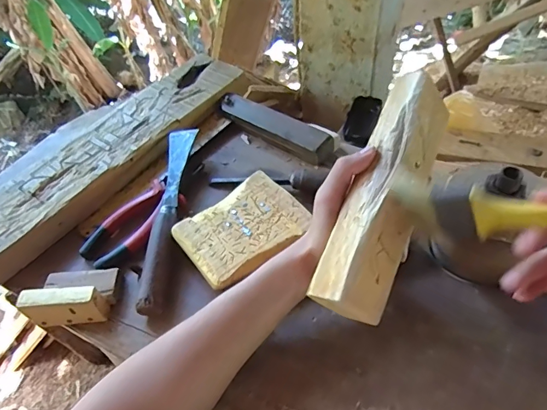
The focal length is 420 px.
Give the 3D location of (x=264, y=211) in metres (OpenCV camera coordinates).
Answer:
(-0.010, 0.007, 0.468)

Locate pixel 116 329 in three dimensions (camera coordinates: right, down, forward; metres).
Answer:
(-0.167, 0.133, 0.445)

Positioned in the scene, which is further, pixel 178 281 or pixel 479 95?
pixel 479 95

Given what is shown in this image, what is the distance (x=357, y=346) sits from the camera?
1.310 ft

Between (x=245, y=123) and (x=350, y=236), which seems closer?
(x=350, y=236)

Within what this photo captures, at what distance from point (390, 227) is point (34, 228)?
418 millimetres

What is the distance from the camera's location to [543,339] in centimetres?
38.0

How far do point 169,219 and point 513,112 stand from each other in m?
1.843

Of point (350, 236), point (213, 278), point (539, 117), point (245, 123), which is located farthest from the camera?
point (539, 117)

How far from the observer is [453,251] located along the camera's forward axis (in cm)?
43.3

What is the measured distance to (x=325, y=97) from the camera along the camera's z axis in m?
0.839

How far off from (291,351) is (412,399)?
114 millimetres

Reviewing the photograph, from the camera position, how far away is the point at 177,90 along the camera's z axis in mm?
650

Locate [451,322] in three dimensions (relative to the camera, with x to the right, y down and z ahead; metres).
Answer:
(0.171, 0.113, 0.402)

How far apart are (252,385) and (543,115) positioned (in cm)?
184.6

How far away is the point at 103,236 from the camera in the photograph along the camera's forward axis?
20.27 inches

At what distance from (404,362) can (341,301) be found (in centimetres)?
12.9

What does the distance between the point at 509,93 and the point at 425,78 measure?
172.5cm

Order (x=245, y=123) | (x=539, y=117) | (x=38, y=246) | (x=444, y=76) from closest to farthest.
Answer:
1. (x=38, y=246)
2. (x=245, y=123)
3. (x=539, y=117)
4. (x=444, y=76)

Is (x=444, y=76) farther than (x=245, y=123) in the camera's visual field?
Yes

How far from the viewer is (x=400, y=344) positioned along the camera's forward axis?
1.292ft

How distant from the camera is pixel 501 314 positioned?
40.2cm

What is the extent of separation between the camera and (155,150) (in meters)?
0.590
